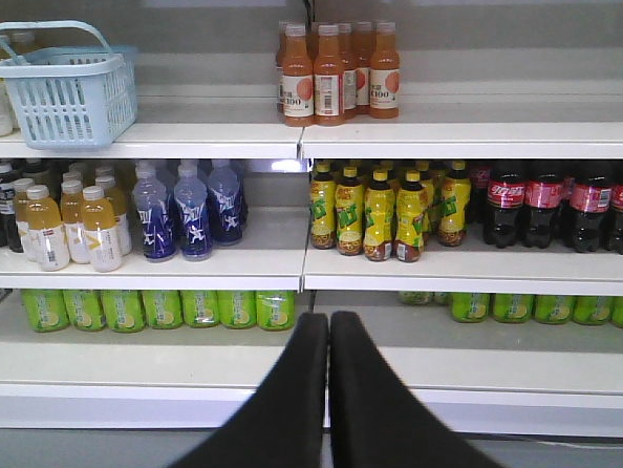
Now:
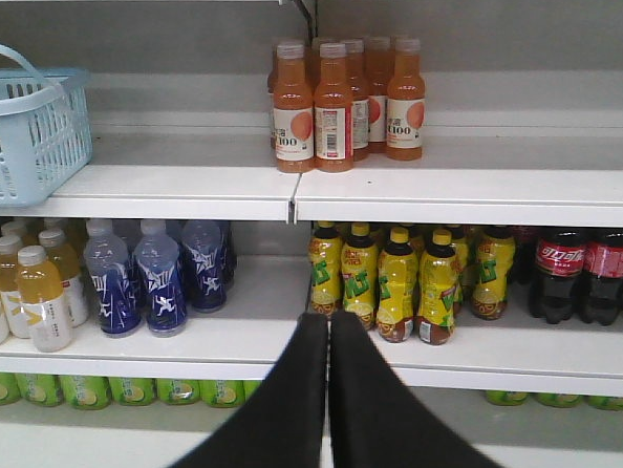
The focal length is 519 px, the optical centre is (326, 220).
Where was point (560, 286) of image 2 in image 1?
[507, 216]
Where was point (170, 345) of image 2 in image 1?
[199, 267]
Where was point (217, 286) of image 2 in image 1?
[235, 224]
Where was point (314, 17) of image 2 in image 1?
[312, 6]
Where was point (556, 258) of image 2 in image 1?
[502, 194]
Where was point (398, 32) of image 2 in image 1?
[378, 18]
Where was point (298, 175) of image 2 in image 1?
[302, 128]
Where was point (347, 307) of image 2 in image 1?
[340, 236]
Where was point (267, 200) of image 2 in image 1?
[280, 143]
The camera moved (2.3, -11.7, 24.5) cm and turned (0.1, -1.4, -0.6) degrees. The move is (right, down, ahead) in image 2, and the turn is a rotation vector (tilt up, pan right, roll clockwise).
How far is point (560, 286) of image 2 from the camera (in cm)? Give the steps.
Same point in image 1: (507, 216)
Lens distortion: small
Corrected for the turn = (507, 216) rotated by (-0.1, 1.4, 0.6) degrees = (521, 219)
Shift in y = 219 − 286 = -67 px
Pixels from centre = 219 − 220 = -1 px
Depth = (focal length × move down − pixels from centre × move ahead) / shift = (519 × (-11.7) − (-1) × 24.5) / (-67) = (-6072.3 − (-24.5)) / (-67) = -6047.8 / (-67) = 90.3 cm
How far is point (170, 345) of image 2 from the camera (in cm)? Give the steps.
Same point in image 1: (199, 267)
Lens distortion: small
Corrected for the turn = (199, 267) rotated by (-0.1, 1.4, 0.6) degrees = (212, 266)
Shift in y = 266 − 345 = -79 px
Pixels from centre = 266 − 220 = 46 px
Depth = (focal length × move down − pixels from centre × move ahead) / shift = (519 × (-11.7) − 46 × 24.5) / (-79) = (-6072.3 − 1127) / (-79) = -7199.3 / (-79) = 91.1 cm
